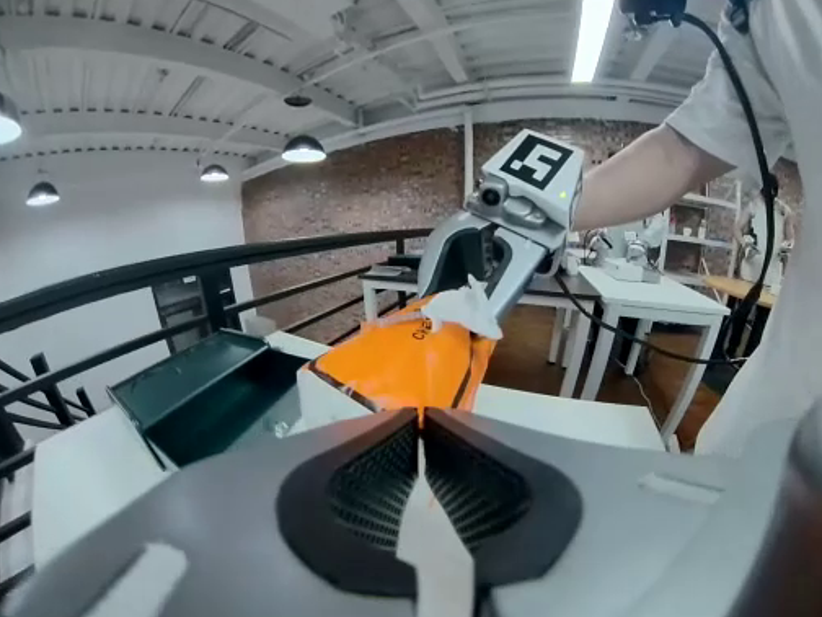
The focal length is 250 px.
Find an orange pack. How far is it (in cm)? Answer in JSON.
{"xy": [392, 366], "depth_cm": 11.8}
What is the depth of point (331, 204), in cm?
410.2
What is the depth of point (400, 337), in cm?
13.4
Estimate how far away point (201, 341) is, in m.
0.37
